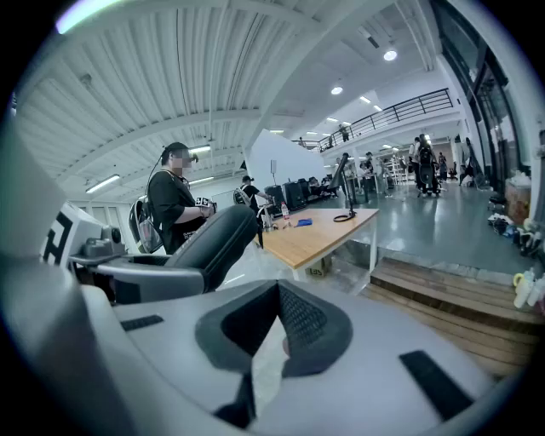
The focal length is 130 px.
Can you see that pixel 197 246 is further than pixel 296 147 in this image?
No

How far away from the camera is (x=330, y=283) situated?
4.329 feet

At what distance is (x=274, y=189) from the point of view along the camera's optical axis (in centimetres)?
427.3

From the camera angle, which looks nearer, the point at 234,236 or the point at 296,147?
the point at 234,236

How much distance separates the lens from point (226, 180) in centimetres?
527.4

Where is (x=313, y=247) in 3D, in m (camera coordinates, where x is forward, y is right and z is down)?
(0.705, 0.224, 0.177)

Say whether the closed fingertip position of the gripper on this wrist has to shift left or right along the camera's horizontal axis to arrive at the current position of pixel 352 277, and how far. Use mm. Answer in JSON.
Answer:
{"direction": "right", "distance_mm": 920}

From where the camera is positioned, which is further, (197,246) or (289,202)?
(289,202)

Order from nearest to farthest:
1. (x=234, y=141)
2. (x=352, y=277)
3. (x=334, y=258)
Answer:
(x=352, y=277) < (x=334, y=258) < (x=234, y=141)

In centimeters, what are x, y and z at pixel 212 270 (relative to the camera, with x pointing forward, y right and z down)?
(12.2, -6.5, 5.7)

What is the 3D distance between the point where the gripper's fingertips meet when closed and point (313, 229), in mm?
944

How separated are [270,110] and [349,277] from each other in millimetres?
3035

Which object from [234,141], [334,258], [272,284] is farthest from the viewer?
[234,141]

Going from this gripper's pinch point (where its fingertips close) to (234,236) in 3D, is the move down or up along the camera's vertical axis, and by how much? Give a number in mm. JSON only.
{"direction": "up", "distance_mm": 31}

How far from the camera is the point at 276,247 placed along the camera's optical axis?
84.4 cm

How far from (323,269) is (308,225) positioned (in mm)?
709

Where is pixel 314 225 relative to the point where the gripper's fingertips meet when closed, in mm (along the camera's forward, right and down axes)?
(981, 356, 24)

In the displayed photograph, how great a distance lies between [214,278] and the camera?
12.4 cm

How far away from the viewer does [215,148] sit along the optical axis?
3.59m

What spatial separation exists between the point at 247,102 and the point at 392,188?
5.53 m

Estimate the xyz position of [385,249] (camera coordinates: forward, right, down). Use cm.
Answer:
(113.1, 121.6, 36.9)

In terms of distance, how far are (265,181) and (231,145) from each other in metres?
1.66

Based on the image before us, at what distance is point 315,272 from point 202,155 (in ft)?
14.29

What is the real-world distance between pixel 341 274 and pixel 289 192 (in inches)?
147.08

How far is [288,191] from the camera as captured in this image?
15.641 feet

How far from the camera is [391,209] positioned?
7.631ft

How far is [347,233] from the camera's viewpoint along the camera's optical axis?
0.76 m
